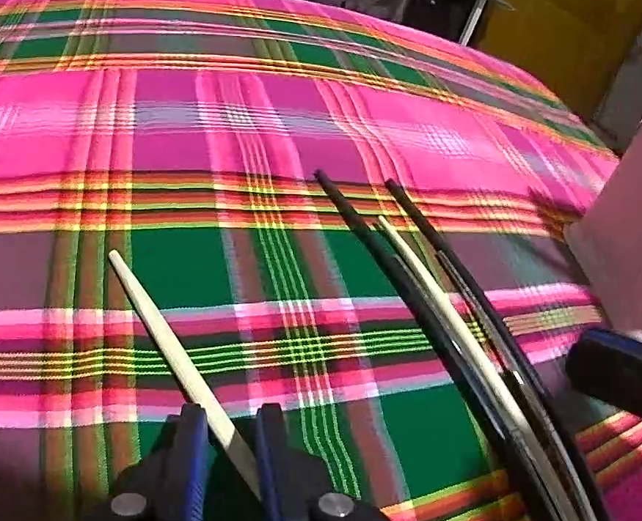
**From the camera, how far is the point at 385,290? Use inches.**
7.1in

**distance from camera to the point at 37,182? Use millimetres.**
156mm

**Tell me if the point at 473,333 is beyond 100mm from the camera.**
yes

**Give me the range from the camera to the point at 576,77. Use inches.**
63.8in

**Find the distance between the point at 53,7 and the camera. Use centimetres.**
29.1cm

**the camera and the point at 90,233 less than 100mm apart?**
no

